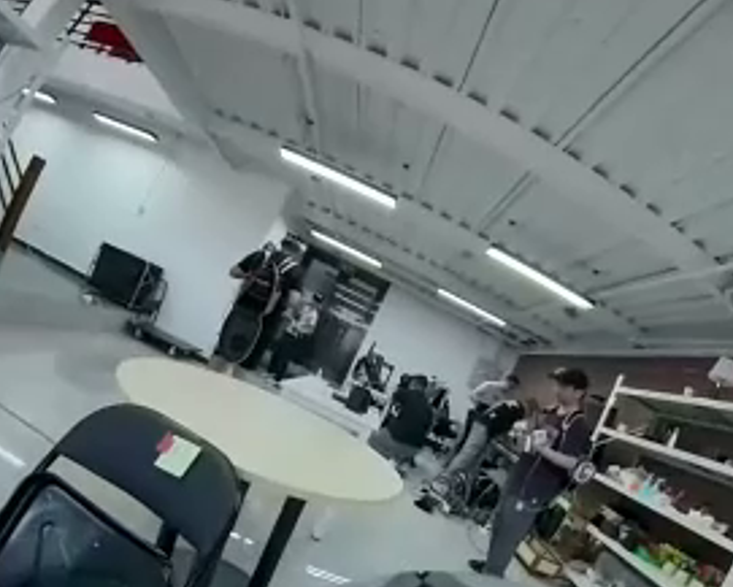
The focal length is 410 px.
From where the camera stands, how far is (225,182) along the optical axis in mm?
5388

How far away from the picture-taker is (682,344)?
3506mm

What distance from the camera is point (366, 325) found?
5.283 meters

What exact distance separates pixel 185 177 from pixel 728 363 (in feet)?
20.407

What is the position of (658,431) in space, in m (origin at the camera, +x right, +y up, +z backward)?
(2.569, -1.129, -2.915)

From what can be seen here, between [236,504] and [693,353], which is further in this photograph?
[693,353]

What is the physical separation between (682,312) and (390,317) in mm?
3455

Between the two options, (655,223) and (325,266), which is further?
(325,266)

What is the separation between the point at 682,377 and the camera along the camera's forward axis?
332.7 cm

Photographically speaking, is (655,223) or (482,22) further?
(655,223)

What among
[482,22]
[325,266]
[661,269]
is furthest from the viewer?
[325,266]

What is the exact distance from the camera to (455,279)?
17.349 feet

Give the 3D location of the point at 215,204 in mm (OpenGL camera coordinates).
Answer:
(-1968, 1195, -5369)

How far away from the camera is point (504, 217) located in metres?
3.919

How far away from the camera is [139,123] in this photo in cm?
534.5

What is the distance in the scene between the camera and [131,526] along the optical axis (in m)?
1.462

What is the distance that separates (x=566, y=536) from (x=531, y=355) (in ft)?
8.693

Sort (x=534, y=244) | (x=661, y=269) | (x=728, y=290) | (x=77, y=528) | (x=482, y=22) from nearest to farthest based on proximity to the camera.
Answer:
1. (x=77, y=528)
2. (x=482, y=22)
3. (x=728, y=290)
4. (x=661, y=269)
5. (x=534, y=244)

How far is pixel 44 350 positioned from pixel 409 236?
407.3 centimetres

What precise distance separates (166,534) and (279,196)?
4.597 meters

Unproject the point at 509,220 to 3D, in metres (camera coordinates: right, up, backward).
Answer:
(1.386, 0.753, -3.927)

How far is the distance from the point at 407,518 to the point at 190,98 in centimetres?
469.5

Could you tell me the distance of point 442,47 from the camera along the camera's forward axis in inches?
91.63
